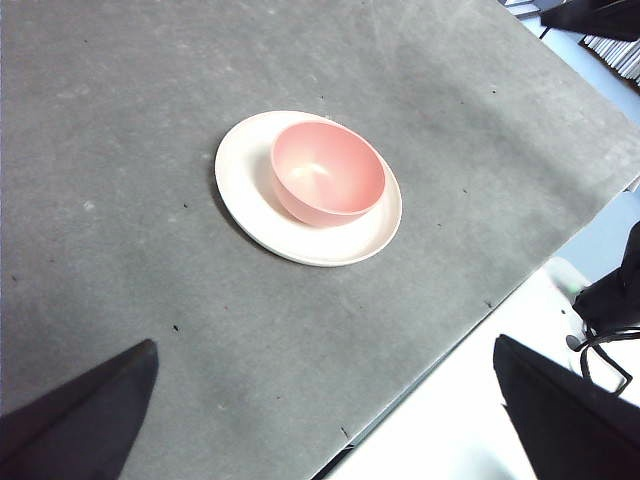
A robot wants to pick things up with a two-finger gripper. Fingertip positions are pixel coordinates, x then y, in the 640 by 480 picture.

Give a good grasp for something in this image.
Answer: [[328, 189], [379, 230]]

